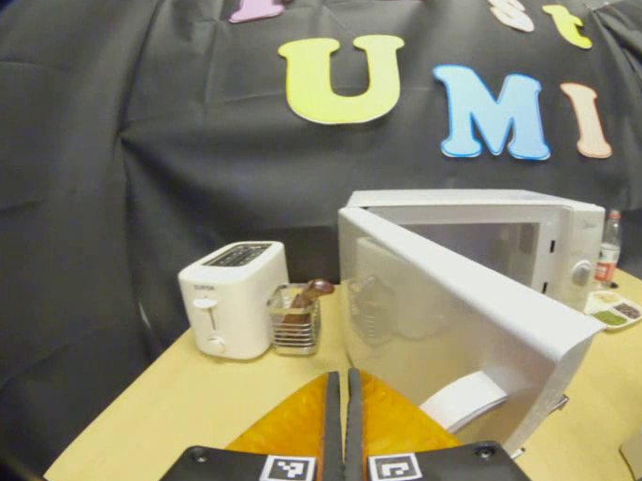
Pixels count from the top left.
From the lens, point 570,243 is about 35.2 cm away.
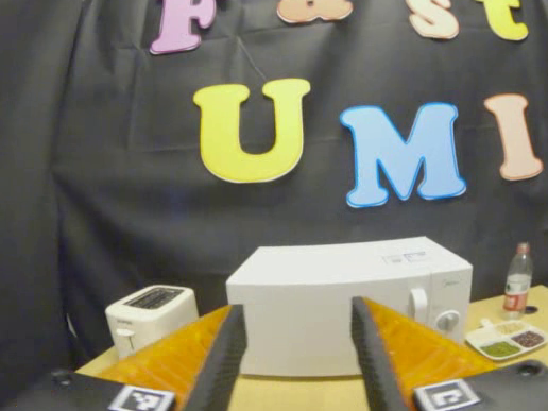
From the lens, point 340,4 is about 95.7 cm away.
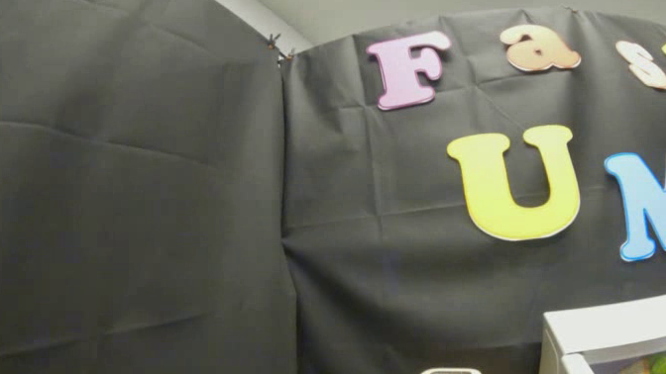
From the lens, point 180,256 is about 60.9 cm away.
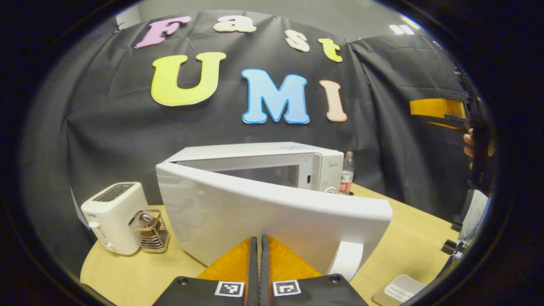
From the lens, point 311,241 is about 11.6 cm away.
